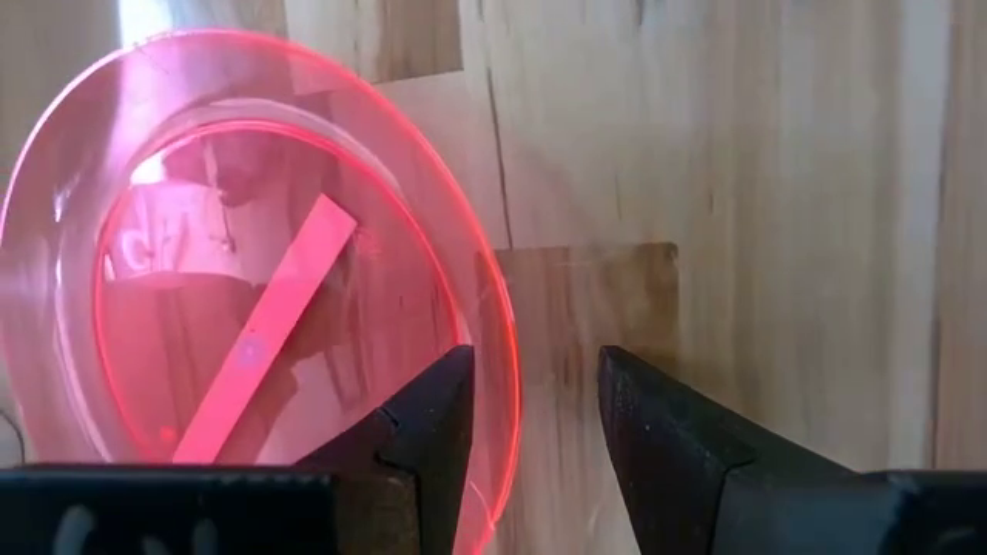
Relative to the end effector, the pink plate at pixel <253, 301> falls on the left.
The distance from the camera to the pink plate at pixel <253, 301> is 14 cm.
